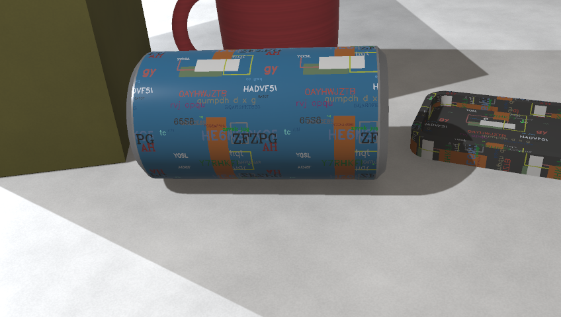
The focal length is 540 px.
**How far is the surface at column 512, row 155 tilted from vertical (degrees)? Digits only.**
0

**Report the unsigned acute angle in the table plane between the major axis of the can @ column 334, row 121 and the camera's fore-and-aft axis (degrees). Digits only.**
82

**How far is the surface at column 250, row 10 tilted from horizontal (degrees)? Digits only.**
89

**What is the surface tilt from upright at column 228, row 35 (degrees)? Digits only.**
3

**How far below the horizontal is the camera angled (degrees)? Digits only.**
31

